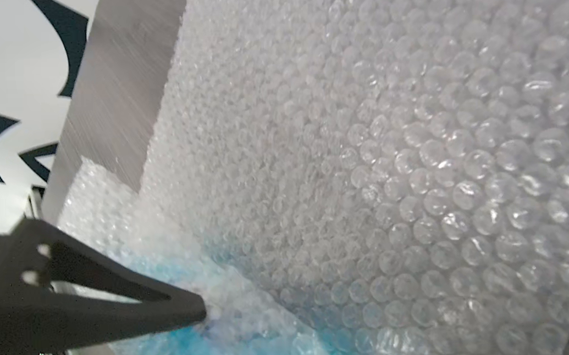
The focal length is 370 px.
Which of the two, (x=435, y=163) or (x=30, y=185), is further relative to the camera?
(x=30, y=185)

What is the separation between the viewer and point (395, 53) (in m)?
0.158

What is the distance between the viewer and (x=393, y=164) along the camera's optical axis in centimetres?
14.8

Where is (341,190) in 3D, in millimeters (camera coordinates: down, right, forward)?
(6, 26, 167)

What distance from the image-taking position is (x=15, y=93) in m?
0.590

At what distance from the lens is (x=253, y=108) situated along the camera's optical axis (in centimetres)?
22.6

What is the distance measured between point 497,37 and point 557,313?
0.285 ft

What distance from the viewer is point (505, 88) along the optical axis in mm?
120

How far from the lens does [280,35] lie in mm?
220

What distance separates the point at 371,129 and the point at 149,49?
0.285m

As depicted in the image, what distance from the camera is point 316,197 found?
177 mm

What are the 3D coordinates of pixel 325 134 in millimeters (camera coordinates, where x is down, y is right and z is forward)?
(-18, 20, 179)

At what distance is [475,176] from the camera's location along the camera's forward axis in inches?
4.78

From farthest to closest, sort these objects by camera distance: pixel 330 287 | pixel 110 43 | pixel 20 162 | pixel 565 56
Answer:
pixel 20 162
pixel 110 43
pixel 330 287
pixel 565 56

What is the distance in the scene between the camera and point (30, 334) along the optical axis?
119 millimetres

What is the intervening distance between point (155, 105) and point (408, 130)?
0.839 ft

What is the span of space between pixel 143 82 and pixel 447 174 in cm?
31.7

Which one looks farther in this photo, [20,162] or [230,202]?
[20,162]

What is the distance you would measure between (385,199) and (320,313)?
57 millimetres

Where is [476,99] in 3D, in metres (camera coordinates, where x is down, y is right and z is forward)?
(-0.025, 0.068, 0.127)

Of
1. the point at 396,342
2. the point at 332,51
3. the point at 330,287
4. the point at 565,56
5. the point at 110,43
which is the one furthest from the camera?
the point at 110,43

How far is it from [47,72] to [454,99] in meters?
0.621

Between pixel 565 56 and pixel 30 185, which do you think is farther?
pixel 30 185
